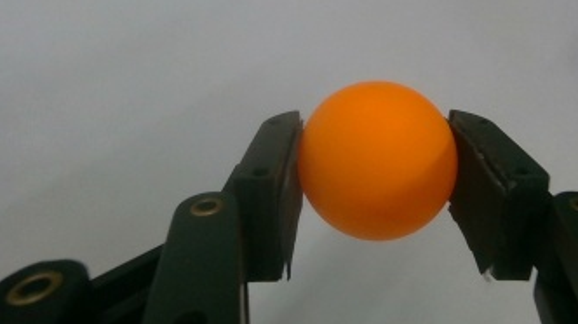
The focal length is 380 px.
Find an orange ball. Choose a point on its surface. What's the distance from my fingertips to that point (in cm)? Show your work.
Where the fingertips would meet: pixel (370, 143), depth ≈ 11.4 cm
Orange ball: pixel (376, 161), depth ≈ 7.5 cm
Ahead = object depth − fingertip depth = 7.5 − 11.4 = -3.9 cm
Right of the fingertips ≈ -0.2 cm
Down from the fingertips ≈ 0.1 cm
Total distance = √(ahead² + right² + down²) = √((-3.9)² + (-0.2)² + 0.1²) = 3.9 cm
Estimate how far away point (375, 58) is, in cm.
25.8
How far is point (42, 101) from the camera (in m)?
0.183
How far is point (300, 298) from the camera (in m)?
0.171
